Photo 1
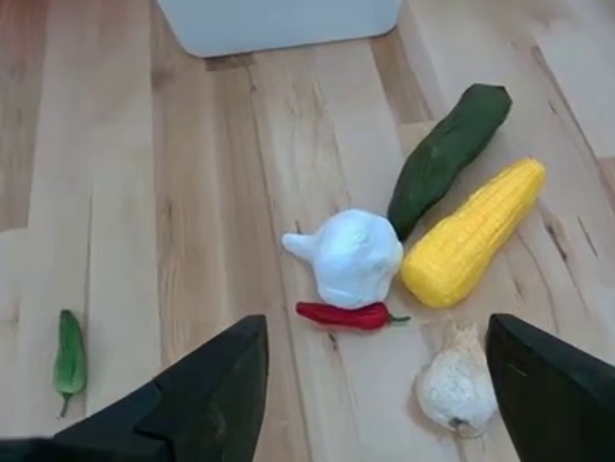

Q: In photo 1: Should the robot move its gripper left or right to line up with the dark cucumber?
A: right
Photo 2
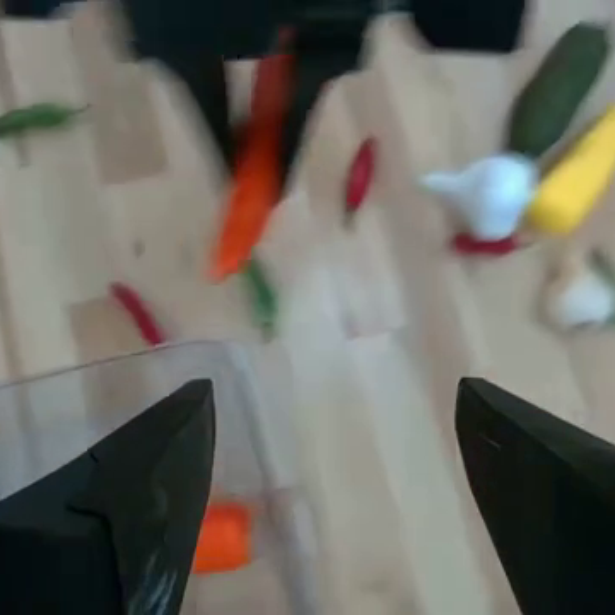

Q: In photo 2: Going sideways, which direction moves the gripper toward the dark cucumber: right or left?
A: right
